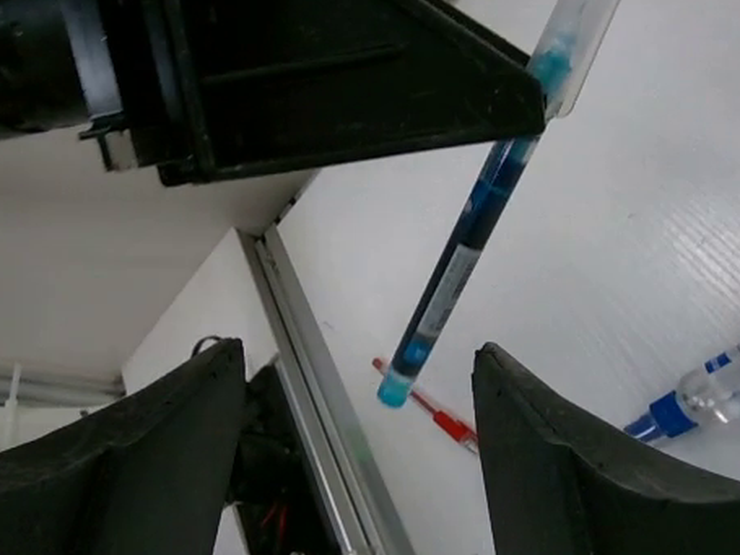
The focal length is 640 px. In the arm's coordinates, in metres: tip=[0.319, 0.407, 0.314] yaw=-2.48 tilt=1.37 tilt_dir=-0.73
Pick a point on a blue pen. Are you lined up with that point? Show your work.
Blue pen: pixel (560, 62)
Where the gripper would land, going straight down: (728, 475)
Offset right in the picture ~ 0.055 m (measured in the arm's xy plane; from this camera angle, the point appears left of the landing spot)
Offset up in the picture ~ 0.061 m
Picture right, in the arm's axes = (cos(yaw), sin(yaw)) = (cos(-2.48), sin(-2.48)) = (-0.789, -0.614)
Picture up, in the arm's axes = (-sin(yaw), cos(yaw)) = (0.614, -0.789)
Move = offset right * picture right + offset up * picture up = 0.055 * (-0.789, -0.614) + 0.061 * (0.614, -0.789) = (-0.006, -0.082) m
Target = tip + move = (0.319, 0.407) + (-0.006, -0.082) = (0.313, 0.325) m
Distance to move = sqrt((-0.006)**2 + (-0.082)**2) = 0.082 m
Lined up (within 0.02 m)? 0.082 >= 0.02, so no
